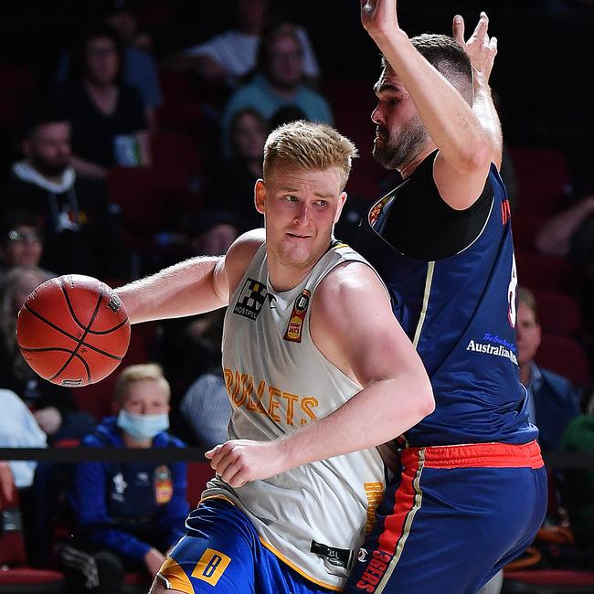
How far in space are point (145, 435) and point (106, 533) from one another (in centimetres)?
68

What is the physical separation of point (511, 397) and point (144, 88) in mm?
10162

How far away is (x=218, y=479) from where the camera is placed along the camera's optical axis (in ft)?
18.3

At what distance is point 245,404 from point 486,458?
0.71m

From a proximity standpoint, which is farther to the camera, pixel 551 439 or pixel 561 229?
pixel 561 229

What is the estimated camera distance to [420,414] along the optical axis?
4582 millimetres

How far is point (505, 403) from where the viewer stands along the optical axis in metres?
5.24

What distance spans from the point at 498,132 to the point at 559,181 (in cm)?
995

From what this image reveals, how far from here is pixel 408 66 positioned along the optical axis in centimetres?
462

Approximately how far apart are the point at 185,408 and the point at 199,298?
13.3 feet

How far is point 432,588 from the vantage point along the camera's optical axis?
16.6 feet

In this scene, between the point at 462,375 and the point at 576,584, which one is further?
the point at 576,584

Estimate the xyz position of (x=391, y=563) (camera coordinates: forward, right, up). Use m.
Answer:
(5.05, 0.24, -0.68)

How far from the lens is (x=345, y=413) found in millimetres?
4500

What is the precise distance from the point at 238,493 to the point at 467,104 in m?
1.25

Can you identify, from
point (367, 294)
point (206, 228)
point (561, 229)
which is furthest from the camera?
point (561, 229)

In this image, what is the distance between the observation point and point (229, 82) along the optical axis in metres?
15.5

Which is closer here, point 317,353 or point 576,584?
point 317,353

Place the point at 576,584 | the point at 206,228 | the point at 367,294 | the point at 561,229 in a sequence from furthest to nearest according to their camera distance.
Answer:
the point at 561,229, the point at 206,228, the point at 576,584, the point at 367,294

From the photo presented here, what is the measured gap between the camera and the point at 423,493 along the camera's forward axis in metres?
5.08

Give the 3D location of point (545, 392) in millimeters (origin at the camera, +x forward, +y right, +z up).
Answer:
(10249, 1288, -496)

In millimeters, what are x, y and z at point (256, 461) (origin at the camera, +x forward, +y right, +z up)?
(4383, -90, -364)

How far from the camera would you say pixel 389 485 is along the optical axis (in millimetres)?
5279
